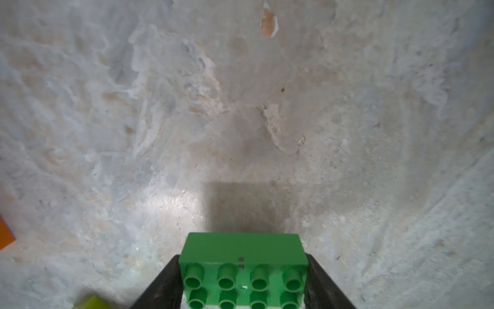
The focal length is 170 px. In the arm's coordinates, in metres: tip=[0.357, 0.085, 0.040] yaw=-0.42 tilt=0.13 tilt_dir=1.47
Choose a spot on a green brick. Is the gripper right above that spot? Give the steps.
Green brick: at (242, 249)
Spot straight below the gripper: (240, 262)
Error right in the picture ≈ 0.001 m
Error up in the picture ≈ 0.014 m
Picture right, in the arm's axes = (cos(yaw), sin(yaw)) = (cos(-0.42), sin(-0.42)) = (0.913, -0.408)
Picture up, in the arm's axes = (-sin(yaw), cos(yaw)) = (0.408, 0.913)
Move = error right × picture right + error up × picture up = 0.001 × (0.913, -0.408) + 0.014 × (0.408, 0.913) = (0.007, 0.012) m
Goal = tip + move = (0.357, 0.085) + (0.007, 0.012) = (0.364, 0.097) m
Distance to move = √(0.007² + 0.012²) = 0.014 m
Lined up (within 0.02 m)? 0.014 < 0.02, so yes
